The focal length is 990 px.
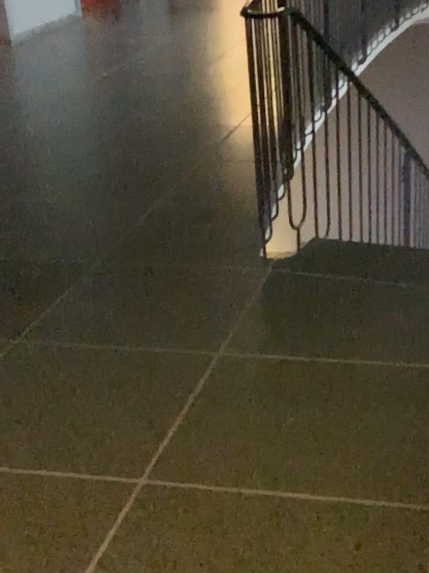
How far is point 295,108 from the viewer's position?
3.58 metres

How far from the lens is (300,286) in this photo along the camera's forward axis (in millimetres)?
3458

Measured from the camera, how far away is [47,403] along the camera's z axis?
9.35 feet

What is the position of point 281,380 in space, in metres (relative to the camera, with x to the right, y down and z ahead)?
(0.19, 0.27, 2.87)

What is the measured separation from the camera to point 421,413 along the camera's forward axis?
2637mm

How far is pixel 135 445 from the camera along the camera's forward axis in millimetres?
2608

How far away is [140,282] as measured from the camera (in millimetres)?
3615

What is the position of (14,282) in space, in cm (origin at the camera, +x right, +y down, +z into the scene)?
(-74, -2, 370)

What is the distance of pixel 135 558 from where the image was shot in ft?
7.18

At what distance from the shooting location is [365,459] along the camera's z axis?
245cm

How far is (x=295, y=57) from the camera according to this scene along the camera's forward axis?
3.67m

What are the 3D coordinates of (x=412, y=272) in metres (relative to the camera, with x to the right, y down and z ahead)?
(0.70, -0.05, 3.48)
